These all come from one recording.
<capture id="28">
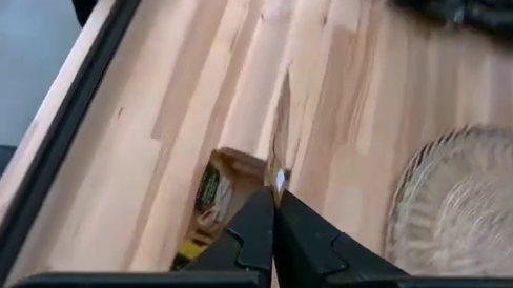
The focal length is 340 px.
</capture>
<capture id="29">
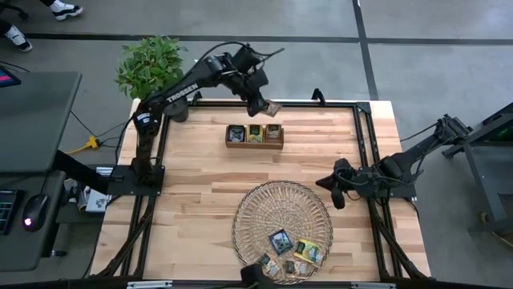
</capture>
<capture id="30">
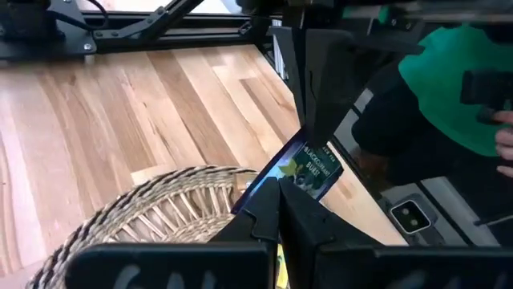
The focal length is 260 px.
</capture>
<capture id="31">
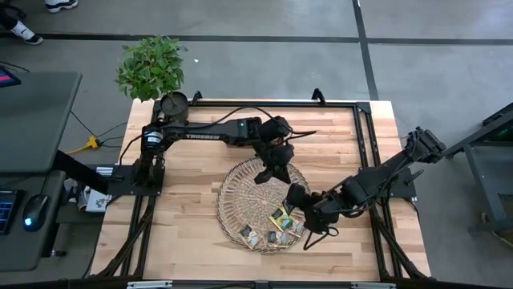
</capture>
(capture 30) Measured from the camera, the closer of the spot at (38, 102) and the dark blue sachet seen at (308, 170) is the dark blue sachet seen at (308, 170).
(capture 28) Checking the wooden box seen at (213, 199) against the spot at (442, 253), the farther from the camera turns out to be the spot at (442, 253).
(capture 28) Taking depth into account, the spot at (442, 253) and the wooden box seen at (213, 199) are 28 cm apart.
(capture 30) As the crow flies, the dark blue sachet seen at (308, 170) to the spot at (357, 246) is 12 cm.
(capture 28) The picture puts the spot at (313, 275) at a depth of 6 cm.
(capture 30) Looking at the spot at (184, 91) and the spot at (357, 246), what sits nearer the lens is the spot at (357, 246).
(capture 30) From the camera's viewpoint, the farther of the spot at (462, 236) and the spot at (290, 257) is the spot at (462, 236).
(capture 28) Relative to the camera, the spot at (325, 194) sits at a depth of 39 cm.
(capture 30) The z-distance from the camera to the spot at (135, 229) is 26 cm.
